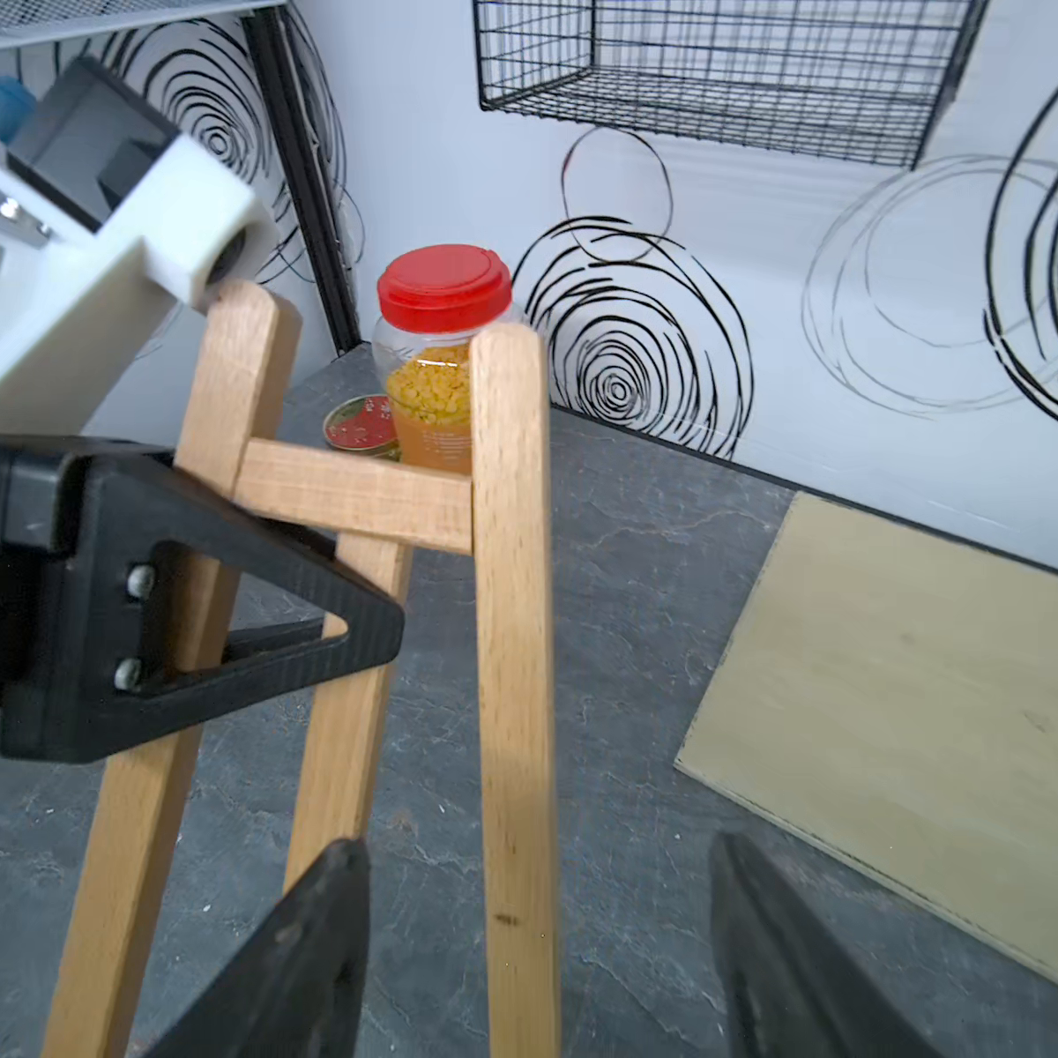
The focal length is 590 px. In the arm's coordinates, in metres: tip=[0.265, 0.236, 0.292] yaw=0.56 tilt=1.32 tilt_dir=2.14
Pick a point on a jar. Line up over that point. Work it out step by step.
Jar: pixel (443, 288)
Spot straight below the gripper: (555, 998)
Gap right in the picture ≈ -0.080 m
Gap up in the picture ≈ 0.413 m
Picture right, in the arm's axes = (cos(yaw), sin(yaw)) = (cos(0.56), sin(0.56)) = (0.847, 0.531)
Picture up, in the arm's axes = (-sin(yaw), cos(yaw)) = (-0.531, 0.847)
Move = gap right × picture right + gap up × picture up = -0.080 × (0.847, 0.531) + 0.413 × (-0.531, 0.847) = (-0.287, 0.307) m
New position = tip + move = (0.265, 0.236) + (-0.287, 0.307) = (-0.022, 0.543) m
Length of the move = √((-0.287)² + 0.307²) = 0.420 m
Lined up before the move (within 0.02 m)? 0.420 ≥ 0.02, so no
